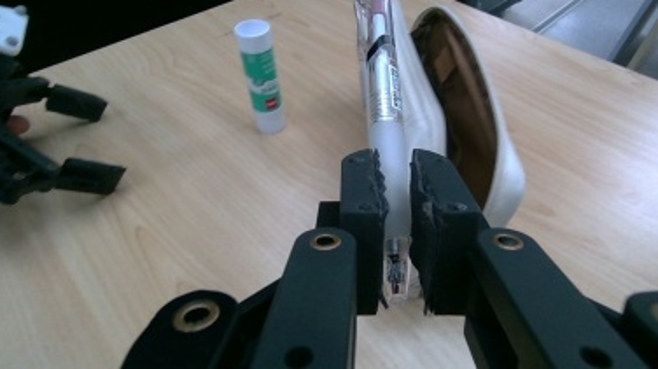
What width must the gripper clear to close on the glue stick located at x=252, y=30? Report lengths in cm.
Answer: Something like 2.1 cm.
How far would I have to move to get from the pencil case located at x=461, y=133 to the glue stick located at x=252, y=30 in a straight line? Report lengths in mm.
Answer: Somewhere around 164 mm.
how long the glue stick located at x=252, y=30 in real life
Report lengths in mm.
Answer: Roughly 94 mm.
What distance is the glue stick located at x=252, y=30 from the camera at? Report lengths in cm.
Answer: 27.4 cm.
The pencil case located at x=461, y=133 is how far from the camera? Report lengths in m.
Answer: Its depth is about 0.239 m.
